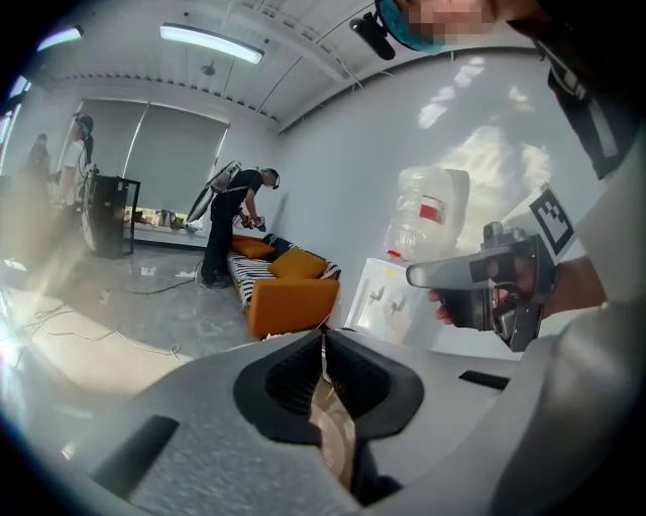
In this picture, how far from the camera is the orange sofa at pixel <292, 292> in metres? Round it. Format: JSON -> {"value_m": 1.0}
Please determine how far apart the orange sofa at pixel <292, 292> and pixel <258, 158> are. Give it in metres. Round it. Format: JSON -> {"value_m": 3.0}
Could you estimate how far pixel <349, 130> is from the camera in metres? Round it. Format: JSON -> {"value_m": 1.3}
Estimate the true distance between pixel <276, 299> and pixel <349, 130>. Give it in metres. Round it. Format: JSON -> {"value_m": 1.8}
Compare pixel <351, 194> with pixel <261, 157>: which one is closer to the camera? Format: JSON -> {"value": "pixel <351, 194>"}
